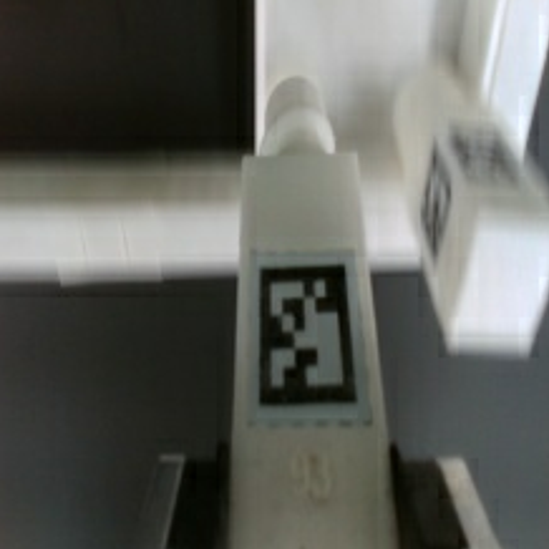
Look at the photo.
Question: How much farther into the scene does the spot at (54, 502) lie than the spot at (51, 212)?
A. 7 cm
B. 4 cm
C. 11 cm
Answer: C. 11 cm

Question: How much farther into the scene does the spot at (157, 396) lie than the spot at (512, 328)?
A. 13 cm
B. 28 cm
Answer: A. 13 cm

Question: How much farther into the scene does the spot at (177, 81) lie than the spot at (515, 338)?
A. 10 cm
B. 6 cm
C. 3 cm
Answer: B. 6 cm

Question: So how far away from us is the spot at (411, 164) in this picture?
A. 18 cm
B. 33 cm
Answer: A. 18 cm

